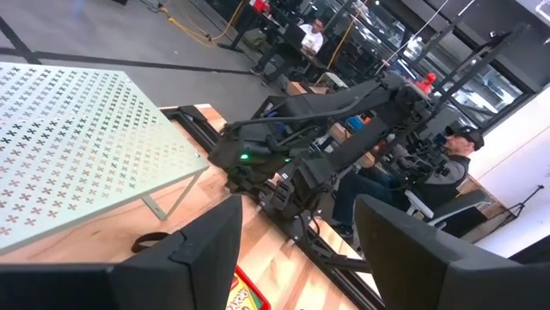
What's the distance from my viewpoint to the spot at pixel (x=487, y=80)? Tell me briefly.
3.77 meters.
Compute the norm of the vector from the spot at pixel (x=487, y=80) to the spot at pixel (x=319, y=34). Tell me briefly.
Just about 2.40 meters.
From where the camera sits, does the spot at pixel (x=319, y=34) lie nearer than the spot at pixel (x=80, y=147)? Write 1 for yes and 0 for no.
0
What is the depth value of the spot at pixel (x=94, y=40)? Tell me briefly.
Approximately 2.42 meters.
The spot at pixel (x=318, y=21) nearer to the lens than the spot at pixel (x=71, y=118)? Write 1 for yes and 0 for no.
0
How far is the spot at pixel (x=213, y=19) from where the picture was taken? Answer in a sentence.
I'd say 5.00 meters.
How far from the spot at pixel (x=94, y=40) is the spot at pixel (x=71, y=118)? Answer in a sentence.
They're about 2.68 meters apart.
